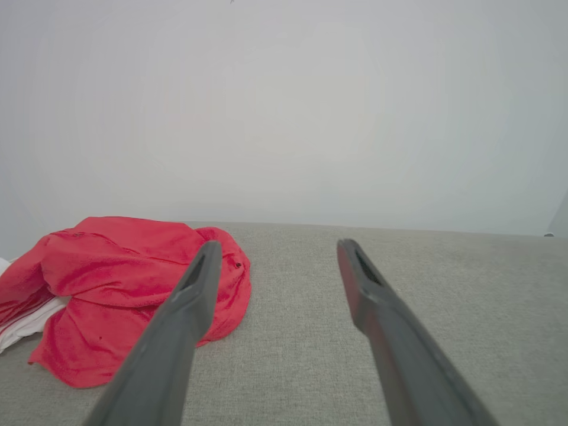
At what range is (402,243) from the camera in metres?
0.432

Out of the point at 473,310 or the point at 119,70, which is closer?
the point at 473,310

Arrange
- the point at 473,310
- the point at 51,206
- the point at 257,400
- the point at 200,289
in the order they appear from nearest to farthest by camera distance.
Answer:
the point at 200,289, the point at 257,400, the point at 473,310, the point at 51,206

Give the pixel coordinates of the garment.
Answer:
[110,284]

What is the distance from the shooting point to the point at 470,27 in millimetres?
519

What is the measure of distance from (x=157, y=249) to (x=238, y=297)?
0.388 ft

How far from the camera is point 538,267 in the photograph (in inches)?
15.19

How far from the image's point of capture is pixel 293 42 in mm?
508

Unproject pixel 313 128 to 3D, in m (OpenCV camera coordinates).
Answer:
(0.058, -0.166, 0.573)

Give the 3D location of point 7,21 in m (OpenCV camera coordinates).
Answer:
(-0.489, -0.339, 0.473)

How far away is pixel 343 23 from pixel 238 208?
404 millimetres

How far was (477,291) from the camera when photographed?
34.1 cm

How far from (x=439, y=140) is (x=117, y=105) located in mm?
643

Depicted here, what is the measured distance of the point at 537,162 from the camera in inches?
24.99

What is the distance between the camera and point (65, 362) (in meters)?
0.231

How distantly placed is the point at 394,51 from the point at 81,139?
627mm

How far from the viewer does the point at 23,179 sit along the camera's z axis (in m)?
0.599

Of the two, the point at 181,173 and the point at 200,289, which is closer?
the point at 200,289
